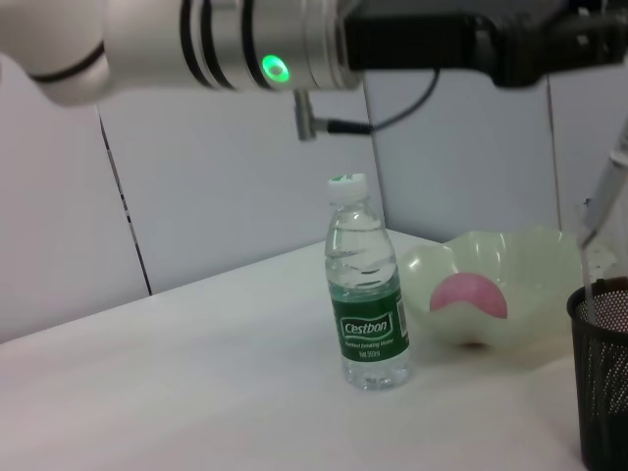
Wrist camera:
The plate near x=500, y=258 lies at roughly 653 millimetres from the camera.
Pixel x=466, y=218 appears at a camera distance of 810 millimetres.
The photo places pixel x=76, y=274 at a depth of 838 millimetres.
From the viewpoint of this photo, pixel x=122, y=271 is 865 millimetres away.
